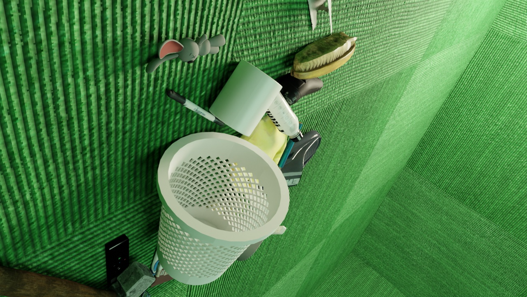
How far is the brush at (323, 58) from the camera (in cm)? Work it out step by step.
Edge pixels: (291, 70), (355, 43)
Physical size across the view: about 13.0 cm
Size in pixels = sqrt((355 - 291)^2 + (70 - 43)^2) = 69 px
Focal length: about 380 px
Depth = focal length * physical size / size in pixels = 380 * 13.0 / 69 = 71.6 cm
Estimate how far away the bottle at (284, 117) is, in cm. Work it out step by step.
Edge pixels: (273, 100), (300, 140)
Physical size across the view: about 8.5 cm
Size in pixels = sqrt((300 - 273)^2 + (140 - 100)^2) = 48 px
Depth = focal length * physical size / size in pixels = 380 * 8.5 / 48 = 67.3 cm
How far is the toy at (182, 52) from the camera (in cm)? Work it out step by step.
Edge pixels: (149, 62), (225, 43)
Physical size across the view: about 9.4 cm
Size in pixels = sqrt((225 - 149)^2 + (62 - 43)^2) = 78 px
Depth = focal length * physical size / size in pixels = 380 * 9.4 / 78 = 45.8 cm
